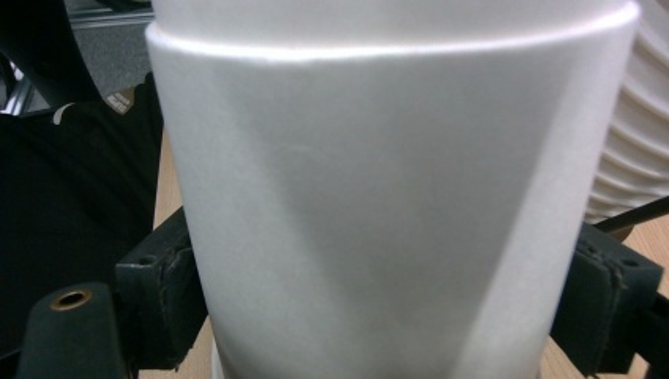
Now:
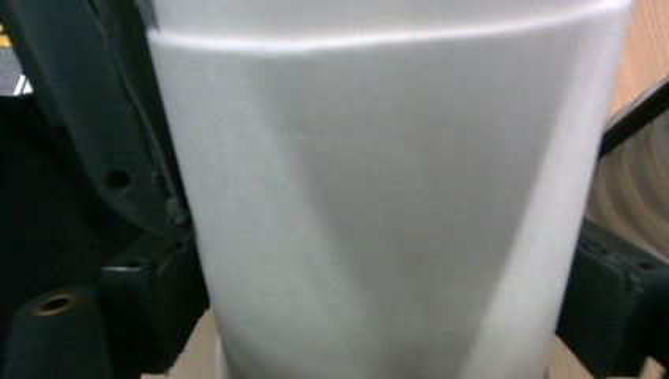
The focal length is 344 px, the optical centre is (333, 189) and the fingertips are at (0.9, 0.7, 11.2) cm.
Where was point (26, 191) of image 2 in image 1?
[25, 186]
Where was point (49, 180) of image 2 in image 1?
[46, 177]
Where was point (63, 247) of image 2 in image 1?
[64, 234]
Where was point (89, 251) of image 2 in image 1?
[90, 239]
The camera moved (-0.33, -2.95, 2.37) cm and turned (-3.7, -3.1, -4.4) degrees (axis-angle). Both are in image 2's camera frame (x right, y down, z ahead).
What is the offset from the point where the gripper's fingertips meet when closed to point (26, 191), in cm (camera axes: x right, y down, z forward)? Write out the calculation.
Same point in image 1: (25, 186)
Lens distortion: small
With the camera's turn undone = (25, 186) rotated by (3.7, 3.1, 4.4) degrees = (58, 142)
Disparity in y = 142 - 191 = -49 px
Pixels from centre = 142 - 189 = -47 px
Depth = (focal length · move down - pixels from centre · move ahead) / disparity = (344 · (-2.95) - (-47) · 2.37) / (-49) = (-1014.8 - (-111.39)) / (-49) = -903.41 / (-49) = 18.4 cm
Right of the camera ≈ -16.7 cm
Down from the camera ≈ 0.2 cm
Offset = (right, down, depth) - fingertips = (-16.7, 0.2, 18.4) - (0.9, 0.7, 11.2) = (-17.6, -0.5, 7.2) cm
Between the fingers? no
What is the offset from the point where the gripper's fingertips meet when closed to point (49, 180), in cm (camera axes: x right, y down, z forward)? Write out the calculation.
Same point in image 1: (46, 177)
Lens distortion: small
With the camera's turn undone = (46, 177) rotated by (3.7, 3.1, 4.4) degrees = (77, 135)
Disparity in y = 135 - 180 = -45 px
Pixels from centre = 135 - 189 = -54 px
Depth = (focal length · move down - pixels from centre · move ahead) / disparity = (344 · (-2.95) - (-54) · 2.37) / (-45) = (-1014.8 - (-127.98)) / (-45) = -886.82 / (-45) = 19.7 cm
Right of the camera ≈ -16.5 cm
Down from the camera ≈ -0.5 cm
Offset = (right, down, depth) - fingertips = (-16.5, -0.5, 19.7) - (0.9, 0.7, 11.2) = (-17.4, -1.2, 8.5) cm
Between the fingers? no
